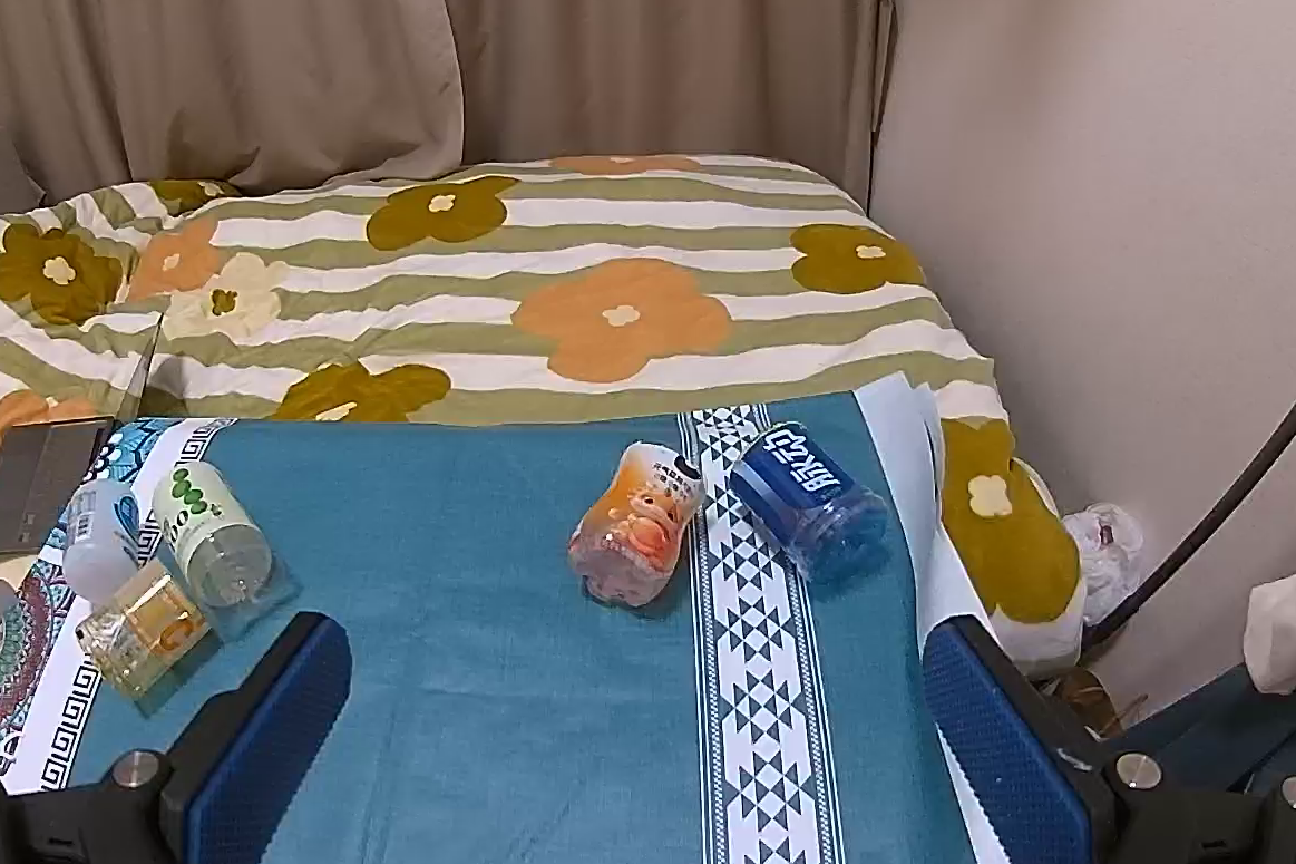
is a 3 centimeters opening between the fingers too small for the blue cup @ column 808, row 500? Reply YES or NO. Answer: YES
Is the orange cartoon cup @ column 635, row 522 less broad than 10 centimeters? Reply YES or NO. Answer: YES
Using the wrist camera's axes, express the position of the orange cartoon cup @ column 635, row 522 relative to the blue cup @ column 808, row 500 as left/right, up/down and forward/back distances. (Unit: centimeters) Positive means right and up and forward. Answer: (-9.9, -1.0, -1.0)
